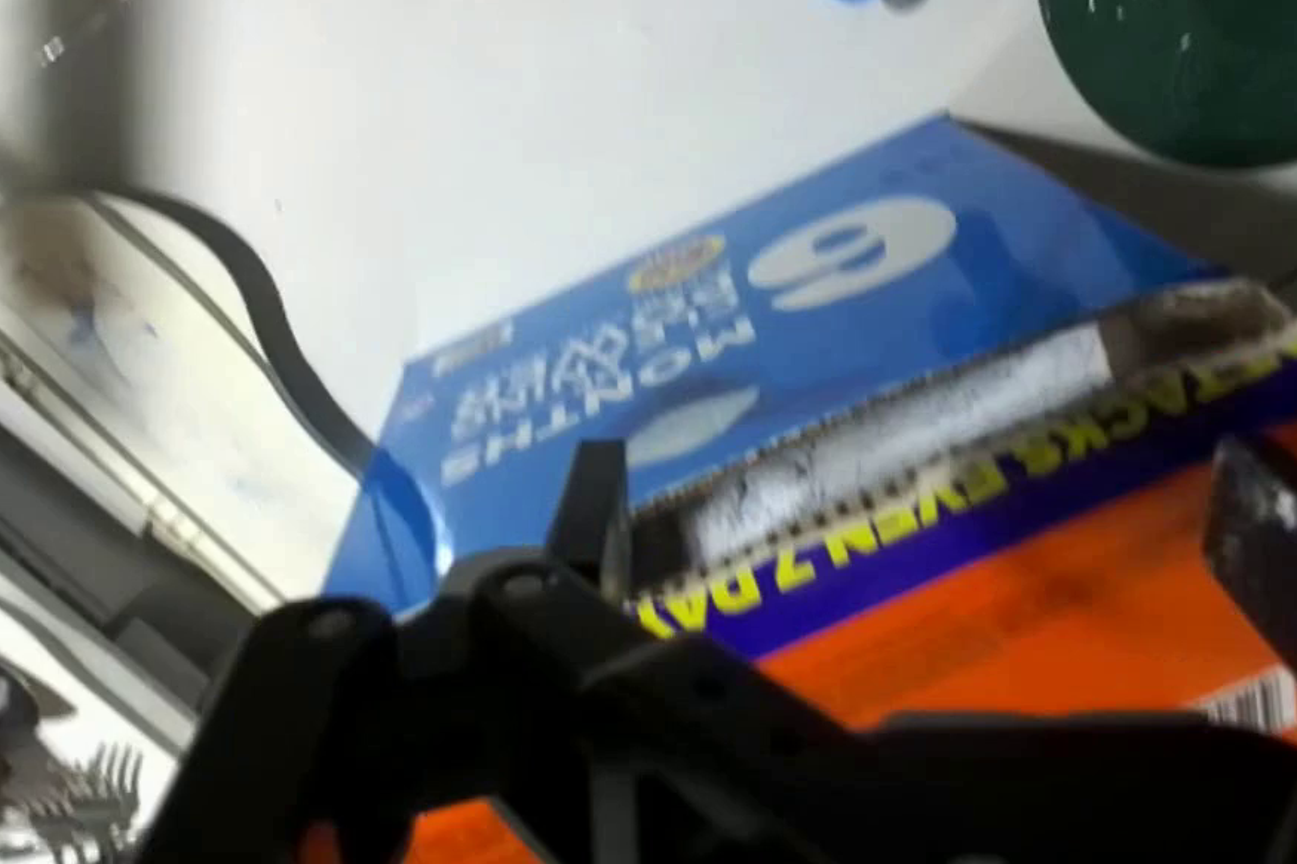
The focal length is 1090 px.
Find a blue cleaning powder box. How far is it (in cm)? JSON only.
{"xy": [926, 254], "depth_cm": 36.9}
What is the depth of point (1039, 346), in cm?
28.4
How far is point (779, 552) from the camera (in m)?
0.247
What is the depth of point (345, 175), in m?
0.491
